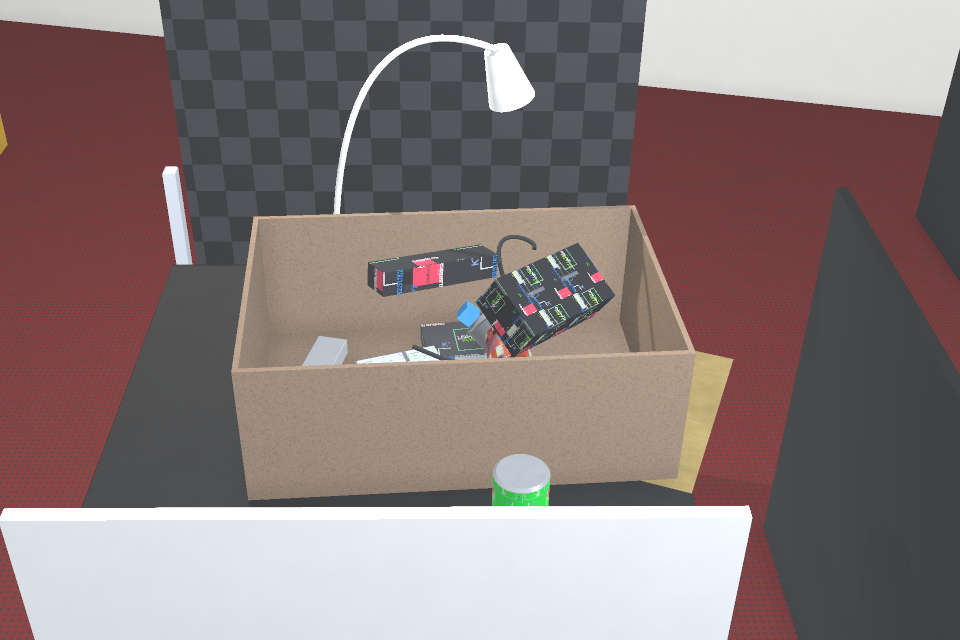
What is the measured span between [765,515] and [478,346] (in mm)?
1023

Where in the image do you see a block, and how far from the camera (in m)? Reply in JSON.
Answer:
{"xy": [468, 313], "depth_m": 1.813}

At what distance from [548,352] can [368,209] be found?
1.922ft

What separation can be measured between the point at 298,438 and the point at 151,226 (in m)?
2.189

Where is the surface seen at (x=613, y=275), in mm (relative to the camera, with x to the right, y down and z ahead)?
(220, -73, 1897)

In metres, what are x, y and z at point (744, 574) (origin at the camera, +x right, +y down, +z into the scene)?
(0.549, 0.528, 2.390)

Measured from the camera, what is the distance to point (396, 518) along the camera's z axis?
1319 millimetres

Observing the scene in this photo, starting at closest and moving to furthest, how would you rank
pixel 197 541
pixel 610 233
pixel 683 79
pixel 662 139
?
pixel 197 541 < pixel 610 233 < pixel 662 139 < pixel 683 79

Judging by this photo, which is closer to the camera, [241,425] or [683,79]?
[241,425]

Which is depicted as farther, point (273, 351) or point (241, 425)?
point (273, 351)

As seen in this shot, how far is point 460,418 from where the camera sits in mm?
1533

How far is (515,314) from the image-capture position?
1.586 metres

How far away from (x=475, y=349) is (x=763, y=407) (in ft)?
4.123

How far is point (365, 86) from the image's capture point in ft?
5.861

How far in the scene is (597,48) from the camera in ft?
6.863

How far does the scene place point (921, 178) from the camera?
3.873m

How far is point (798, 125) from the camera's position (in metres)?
4.204

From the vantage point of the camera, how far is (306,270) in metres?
1.838
